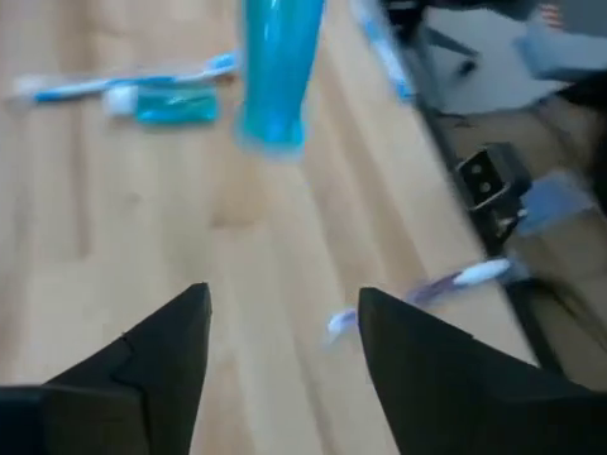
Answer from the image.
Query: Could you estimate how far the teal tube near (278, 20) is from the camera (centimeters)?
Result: 13.8 cm.
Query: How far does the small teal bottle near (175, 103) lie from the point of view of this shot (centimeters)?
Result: 34.6 cm.
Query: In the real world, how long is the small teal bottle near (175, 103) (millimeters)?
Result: 97 mm.
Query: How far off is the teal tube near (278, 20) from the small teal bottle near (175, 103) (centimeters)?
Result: 22.3 cm.
